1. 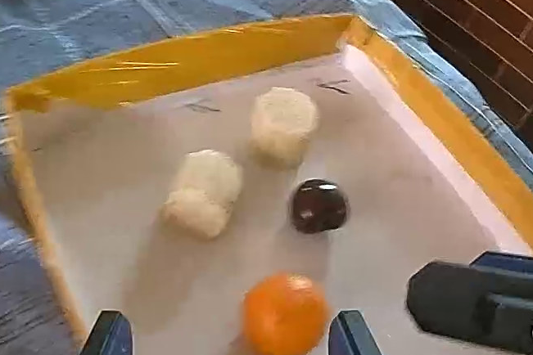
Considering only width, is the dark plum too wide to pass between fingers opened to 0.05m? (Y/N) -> N
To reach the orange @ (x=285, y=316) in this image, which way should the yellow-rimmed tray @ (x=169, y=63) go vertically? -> down
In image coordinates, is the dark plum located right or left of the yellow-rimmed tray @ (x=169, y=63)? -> right
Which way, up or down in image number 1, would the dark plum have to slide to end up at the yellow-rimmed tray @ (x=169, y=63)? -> up
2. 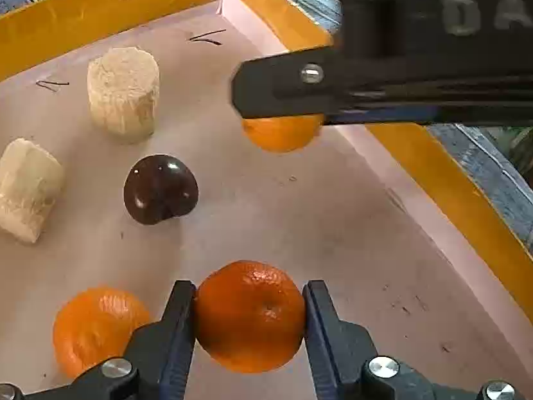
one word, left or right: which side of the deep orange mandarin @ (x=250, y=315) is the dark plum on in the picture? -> left
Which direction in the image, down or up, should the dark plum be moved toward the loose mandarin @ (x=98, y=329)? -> down
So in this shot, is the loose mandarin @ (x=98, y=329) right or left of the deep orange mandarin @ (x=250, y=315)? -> left
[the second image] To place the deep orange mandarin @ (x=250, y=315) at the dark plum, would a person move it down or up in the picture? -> up
